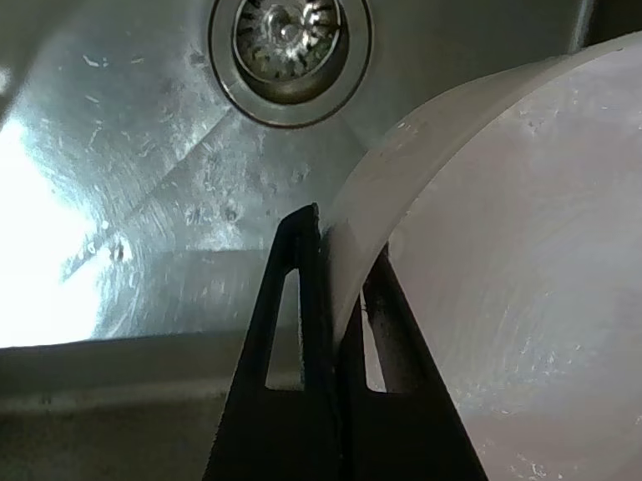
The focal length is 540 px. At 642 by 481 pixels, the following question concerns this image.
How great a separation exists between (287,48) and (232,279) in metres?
0.172

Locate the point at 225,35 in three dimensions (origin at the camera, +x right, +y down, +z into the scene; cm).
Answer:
(-6.3, -13.5, 35.8)

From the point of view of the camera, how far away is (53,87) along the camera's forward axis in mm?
321

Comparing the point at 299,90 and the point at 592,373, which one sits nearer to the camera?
the point at 592,373

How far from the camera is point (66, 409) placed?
37.5cm

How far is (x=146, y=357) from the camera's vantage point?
40.0 cm

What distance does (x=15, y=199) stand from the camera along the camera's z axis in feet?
1.080

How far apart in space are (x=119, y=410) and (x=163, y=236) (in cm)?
13.4

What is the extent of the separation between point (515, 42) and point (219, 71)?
0.237 m

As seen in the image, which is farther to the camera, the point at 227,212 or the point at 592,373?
the point at 227,212

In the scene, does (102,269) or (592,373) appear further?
(102,269)

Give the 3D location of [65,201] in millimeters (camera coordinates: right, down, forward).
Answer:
(-168, -26, 343)

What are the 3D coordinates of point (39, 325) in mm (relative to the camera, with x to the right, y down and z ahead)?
(-195, 59, 358)

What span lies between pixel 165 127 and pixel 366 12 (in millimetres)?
162

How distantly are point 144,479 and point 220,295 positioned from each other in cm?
13.9

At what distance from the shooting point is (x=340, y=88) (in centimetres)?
40.0

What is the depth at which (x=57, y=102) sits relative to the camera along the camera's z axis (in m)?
0.325

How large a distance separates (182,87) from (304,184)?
0.114 meters

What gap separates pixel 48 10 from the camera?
30.9 centimetres

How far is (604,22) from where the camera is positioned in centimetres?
43.3

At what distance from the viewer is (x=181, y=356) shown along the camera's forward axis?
0.413 m
